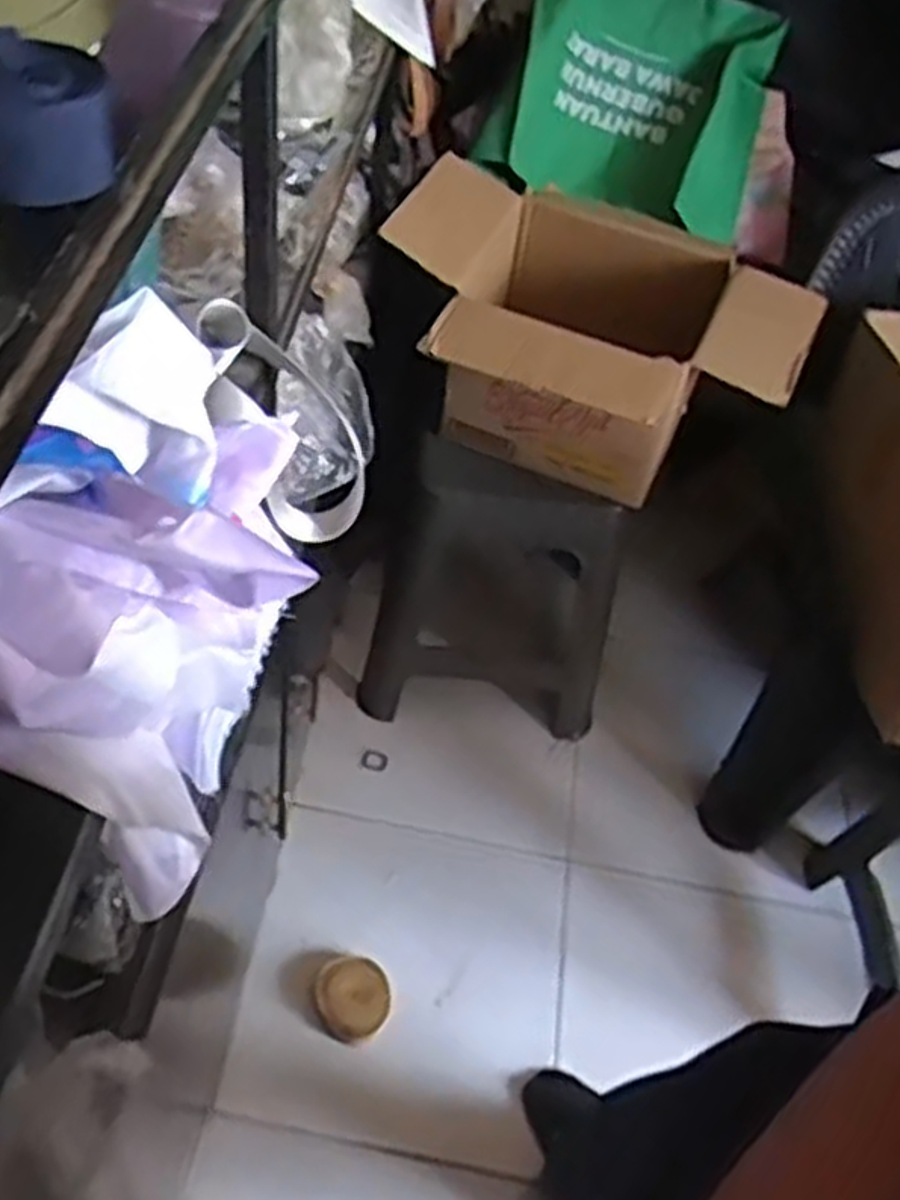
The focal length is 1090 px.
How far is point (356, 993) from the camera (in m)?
1.340
